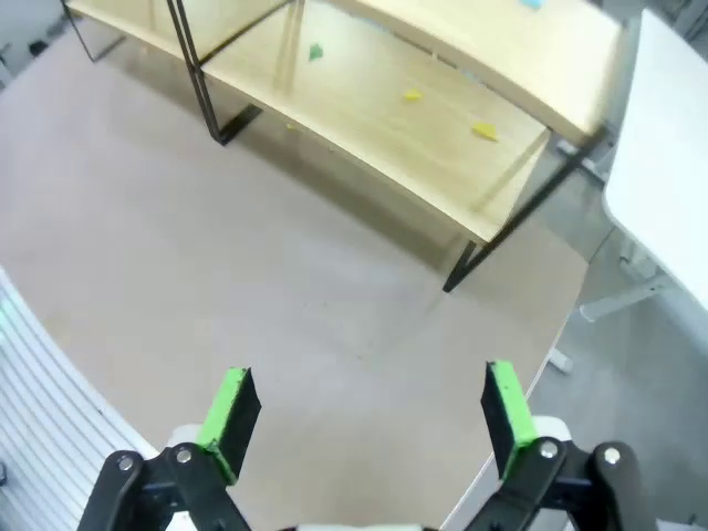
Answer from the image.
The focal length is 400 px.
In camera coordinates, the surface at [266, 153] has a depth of 23 inches.
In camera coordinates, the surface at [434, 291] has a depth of 21 inches.
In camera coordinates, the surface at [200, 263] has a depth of 20 inches.
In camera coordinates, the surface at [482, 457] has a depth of 18 inches.
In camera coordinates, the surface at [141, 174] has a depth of 22 inches.
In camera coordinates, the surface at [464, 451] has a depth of 18 inches.
